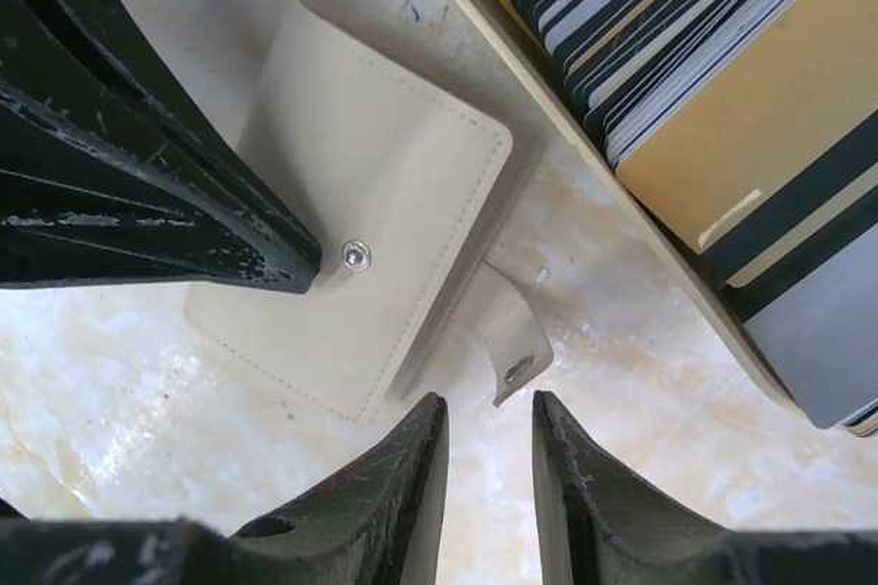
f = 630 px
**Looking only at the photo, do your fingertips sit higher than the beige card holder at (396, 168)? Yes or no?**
no

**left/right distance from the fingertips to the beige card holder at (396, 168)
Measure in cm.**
left 2.5

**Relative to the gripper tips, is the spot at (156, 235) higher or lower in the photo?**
higher

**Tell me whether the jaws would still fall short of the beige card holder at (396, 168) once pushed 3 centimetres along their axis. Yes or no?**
yes

